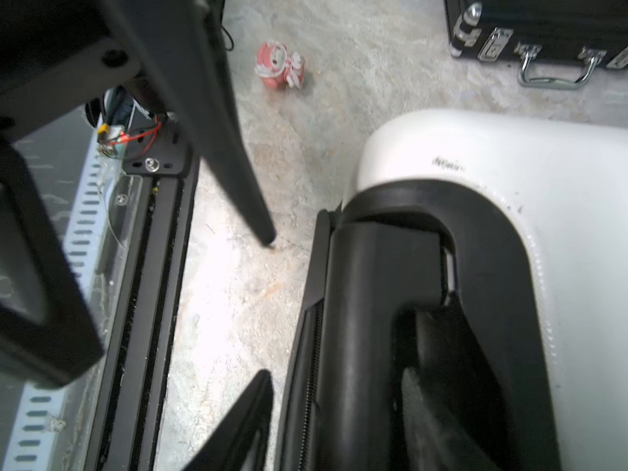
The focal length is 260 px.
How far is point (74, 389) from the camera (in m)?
0.253
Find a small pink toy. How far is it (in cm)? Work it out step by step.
Pixel: (279, 67)
Edge pixels: (256, 61), (303, 69)
Apparent span = √((303 - 256)² + (69 - 61)²) = 48 px
Real span ≈ 5.9 cm
Depth = focal length × real span / apparent span = 260 × 5.9 / 48 = 32.0 cm
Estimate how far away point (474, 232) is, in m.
0.098
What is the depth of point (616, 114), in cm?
38.9
